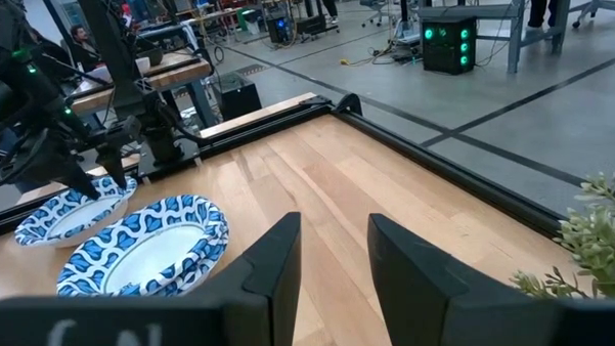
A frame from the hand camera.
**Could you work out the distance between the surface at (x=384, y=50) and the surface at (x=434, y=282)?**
4.74m.

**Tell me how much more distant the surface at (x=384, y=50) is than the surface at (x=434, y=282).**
4.33m.

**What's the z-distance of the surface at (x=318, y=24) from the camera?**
5.62m.

